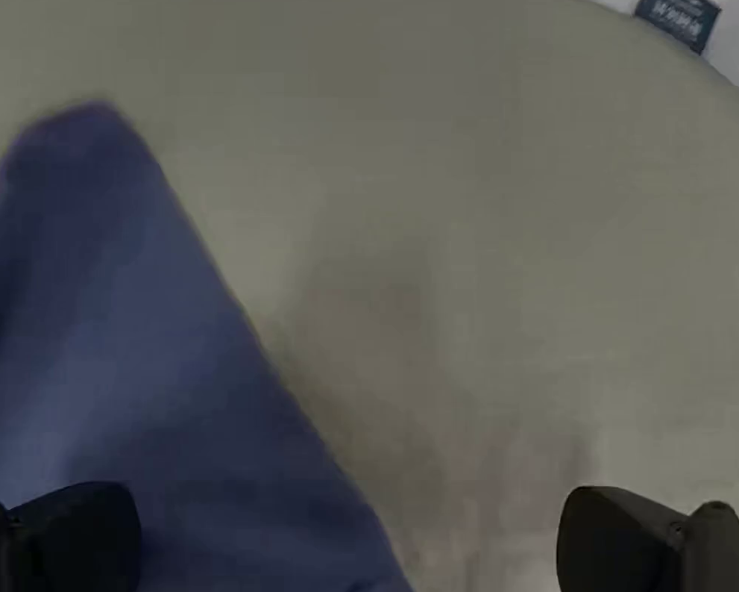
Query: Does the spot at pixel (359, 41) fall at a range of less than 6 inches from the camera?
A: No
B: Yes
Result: A
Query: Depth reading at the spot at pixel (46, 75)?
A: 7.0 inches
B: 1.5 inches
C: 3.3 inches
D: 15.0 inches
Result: A
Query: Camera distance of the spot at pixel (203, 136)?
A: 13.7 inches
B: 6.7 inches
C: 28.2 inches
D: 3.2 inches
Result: B
